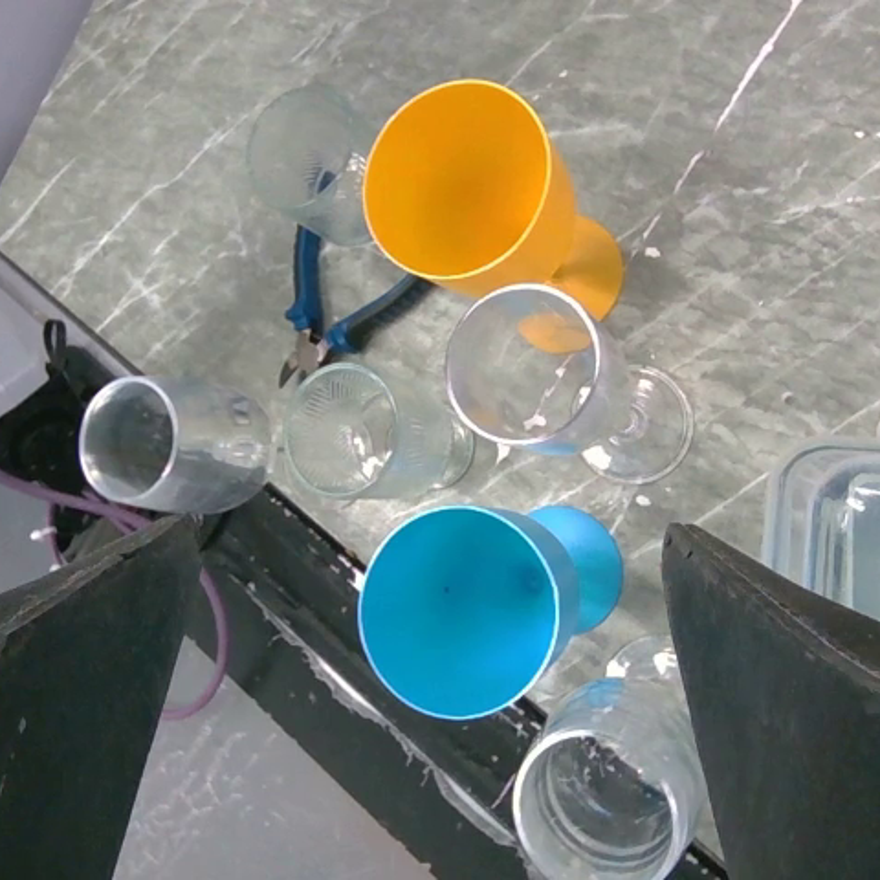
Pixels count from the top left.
State the distance between the gripper fingertips and the blue cup @ (492, 582).
=> The gap is 0.259 meters.
Give the straight-line distance between the orange cup @ (477, 224) and the tool tip.
=> Roughly 0.279 meters.
